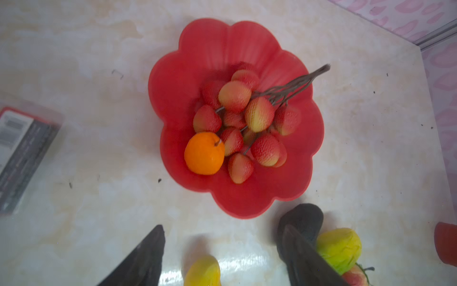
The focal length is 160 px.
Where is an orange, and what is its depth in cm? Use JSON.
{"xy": [204, 154], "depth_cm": 18.2}
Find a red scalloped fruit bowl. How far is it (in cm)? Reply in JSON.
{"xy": [222, 49], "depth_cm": 23.8}
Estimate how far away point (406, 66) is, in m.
0.480
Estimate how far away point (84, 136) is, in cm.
19.1
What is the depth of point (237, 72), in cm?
21.8
